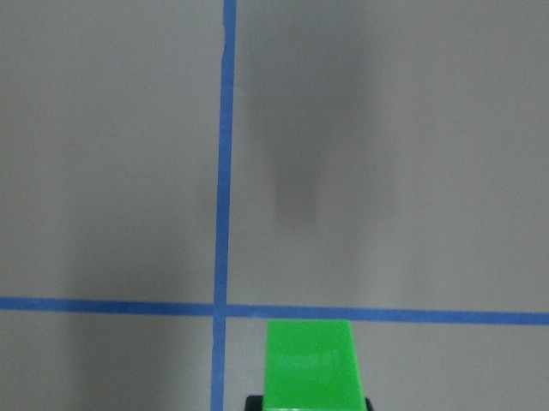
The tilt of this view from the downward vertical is 2 deg.
